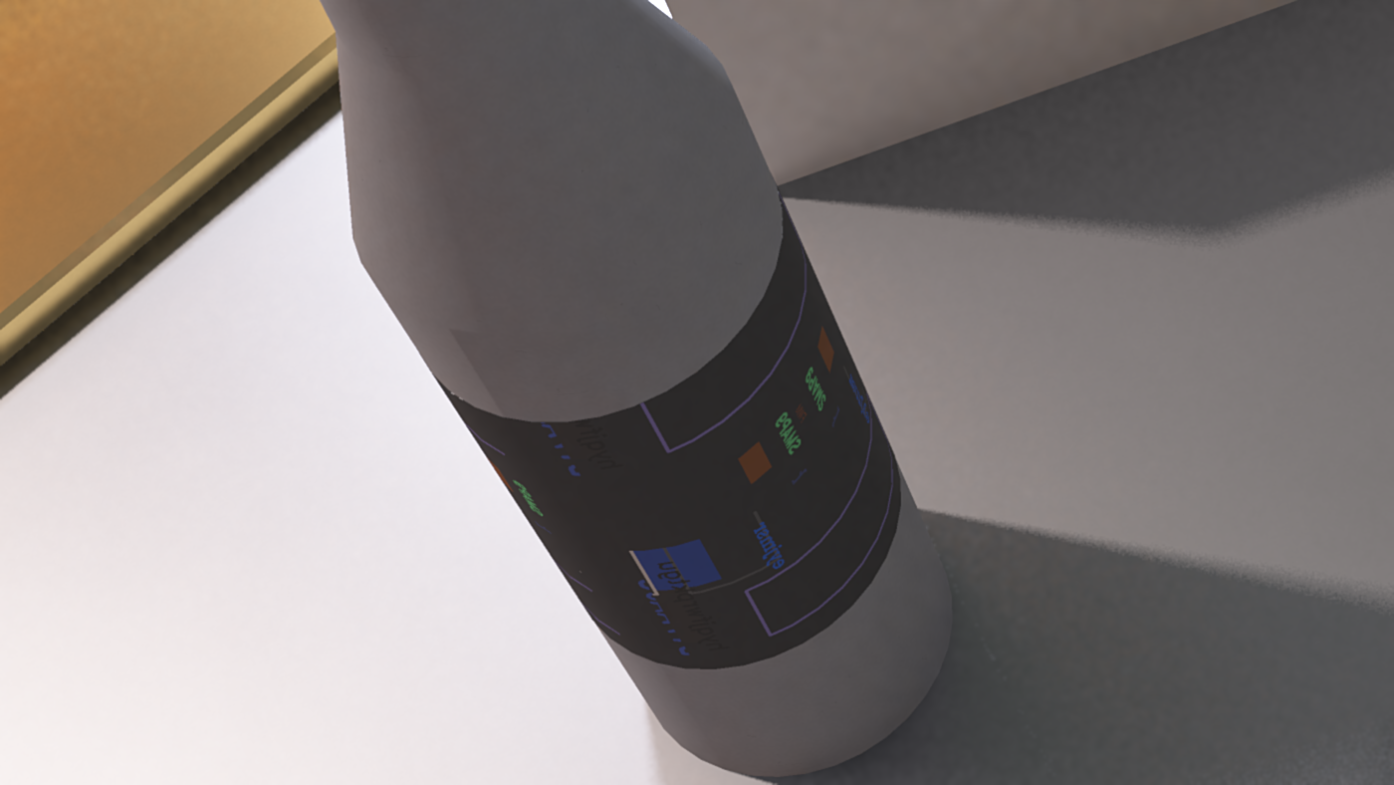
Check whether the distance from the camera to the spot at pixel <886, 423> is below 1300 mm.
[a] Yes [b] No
[a]
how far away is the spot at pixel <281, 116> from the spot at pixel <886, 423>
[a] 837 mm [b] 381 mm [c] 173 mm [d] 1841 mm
[c]
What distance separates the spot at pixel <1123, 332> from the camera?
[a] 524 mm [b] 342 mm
[a]
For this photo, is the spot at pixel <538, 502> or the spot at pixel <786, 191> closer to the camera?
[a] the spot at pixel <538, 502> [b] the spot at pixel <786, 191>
[a]
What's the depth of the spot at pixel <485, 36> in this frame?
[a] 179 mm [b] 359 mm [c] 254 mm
[b]
